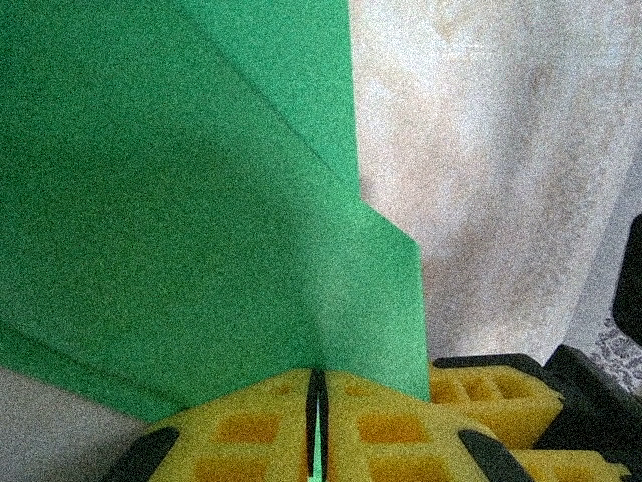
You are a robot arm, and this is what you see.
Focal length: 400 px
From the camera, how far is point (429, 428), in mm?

About 65 mm

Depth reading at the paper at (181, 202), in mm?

About 58 mm

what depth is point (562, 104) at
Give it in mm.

About 202 mm

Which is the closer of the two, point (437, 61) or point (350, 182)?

Point (350, 182)

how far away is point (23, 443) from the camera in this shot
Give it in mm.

About 52 mm

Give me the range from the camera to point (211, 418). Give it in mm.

About 68 mm

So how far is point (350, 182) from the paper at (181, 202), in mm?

About 36 mm

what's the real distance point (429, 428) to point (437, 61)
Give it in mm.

About 86 mm

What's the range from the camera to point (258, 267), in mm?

About 70 mm

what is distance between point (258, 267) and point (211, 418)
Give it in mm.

About 27 mm

